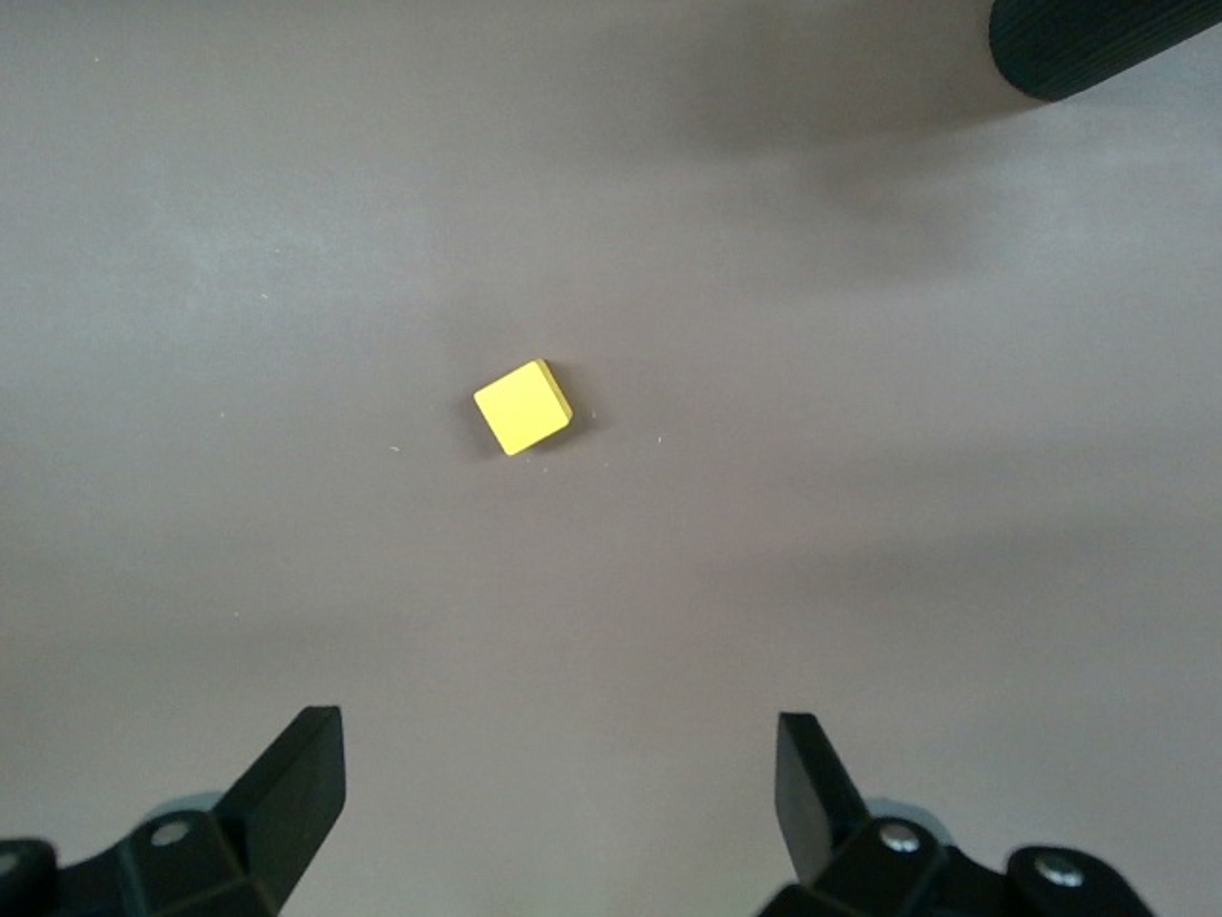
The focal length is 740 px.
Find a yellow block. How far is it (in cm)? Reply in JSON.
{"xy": [524, 405], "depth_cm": 50.0}
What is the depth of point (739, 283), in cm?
53.5
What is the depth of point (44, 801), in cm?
61.3
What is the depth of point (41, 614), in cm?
58.1
